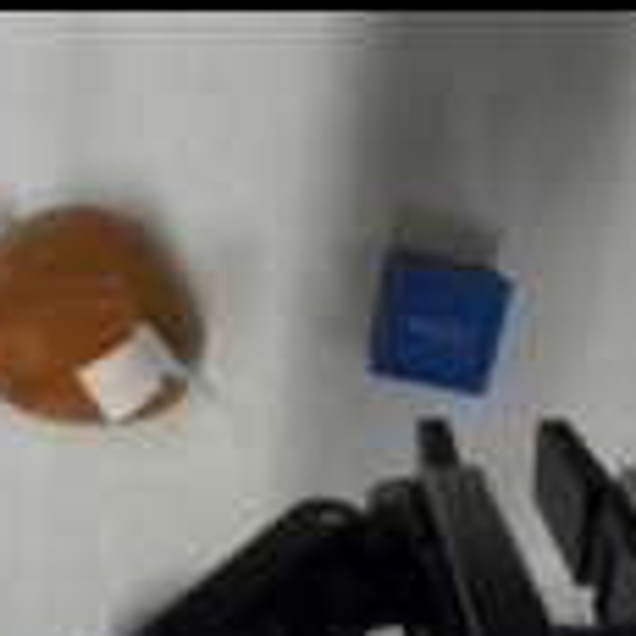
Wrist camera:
> need distance the ball at pixel (63, 312) to pixel (8, 528)
17.0 cm
> Any idea how far pixel (367, 467) is from pixel (113, 80)?
23.5 cm
> Would the ball at pixel (63, 312) be more than 70 cm from the camera in this shot? Return a boolean.
False
> what is distance of the blue cube at pixel (439, 318) to the camera
29.7 cm
> How far from pixel (561, 594) is pixel (539, 400)?
11.2 cm
> What distance is pixel (561, 594) from the camera at?
35.5 cm
> I'm wondering how far pixel (251, 91) is from the blue cube at pixel (439, 318).
14.6 cm
> what depth is pixel (113, 80) at
34.3 cm
